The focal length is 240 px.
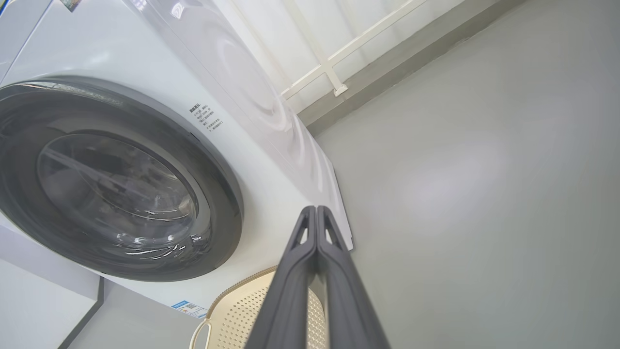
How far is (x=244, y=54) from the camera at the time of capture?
613 mm

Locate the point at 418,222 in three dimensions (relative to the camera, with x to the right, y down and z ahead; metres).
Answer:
(0.276, 0.070, 0.586)

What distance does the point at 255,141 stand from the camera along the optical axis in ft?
1.369

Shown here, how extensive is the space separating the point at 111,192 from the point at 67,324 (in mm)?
1773

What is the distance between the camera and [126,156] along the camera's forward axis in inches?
16.24

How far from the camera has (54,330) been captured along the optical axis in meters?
1.445

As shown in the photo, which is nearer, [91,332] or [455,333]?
[455,333]

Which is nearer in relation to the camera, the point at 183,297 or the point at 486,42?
the point at 183,297

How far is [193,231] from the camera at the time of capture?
0.519 meters

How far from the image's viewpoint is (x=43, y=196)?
45.5 cm

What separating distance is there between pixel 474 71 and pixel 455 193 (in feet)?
1.881

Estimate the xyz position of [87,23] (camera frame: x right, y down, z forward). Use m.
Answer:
(-0.285, -0.223, 0.294)

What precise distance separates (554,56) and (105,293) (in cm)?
267.3

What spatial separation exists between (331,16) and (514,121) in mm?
944

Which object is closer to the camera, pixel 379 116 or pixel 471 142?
pixel 471 142

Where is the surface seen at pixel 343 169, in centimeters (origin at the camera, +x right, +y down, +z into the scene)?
(14.2, -9.6, 92.4)

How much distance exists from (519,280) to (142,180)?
0.709 meters

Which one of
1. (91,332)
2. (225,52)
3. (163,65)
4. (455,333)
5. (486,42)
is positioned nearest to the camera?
(163,65)

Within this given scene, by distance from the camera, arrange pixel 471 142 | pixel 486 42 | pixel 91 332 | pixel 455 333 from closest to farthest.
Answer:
1. pixel 455 333
2. pixel 471 142
3. pixel 486 42
4. pixel 91 332

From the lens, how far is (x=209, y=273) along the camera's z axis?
637mm

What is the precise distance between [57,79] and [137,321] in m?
1.198

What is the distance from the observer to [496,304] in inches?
15.41

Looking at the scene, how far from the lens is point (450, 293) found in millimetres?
446
